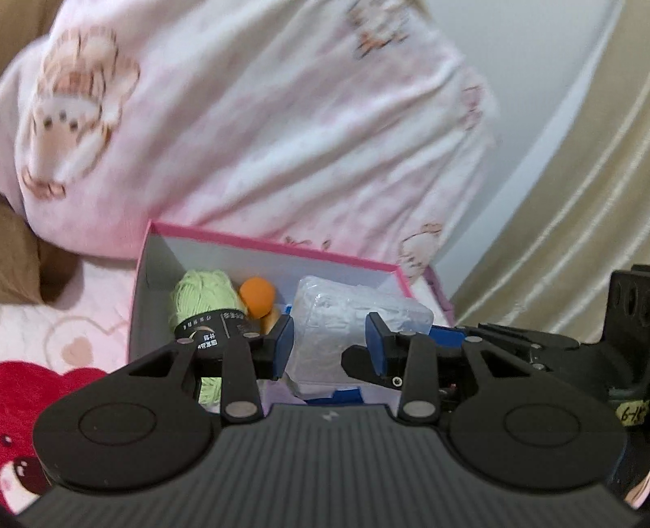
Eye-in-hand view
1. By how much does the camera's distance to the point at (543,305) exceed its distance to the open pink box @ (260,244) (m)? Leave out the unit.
0.337
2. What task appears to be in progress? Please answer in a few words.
Apparently picking or placing items in a box.
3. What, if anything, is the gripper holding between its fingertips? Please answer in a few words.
Nothing; the fingertips are apart.
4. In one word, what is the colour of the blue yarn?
Green
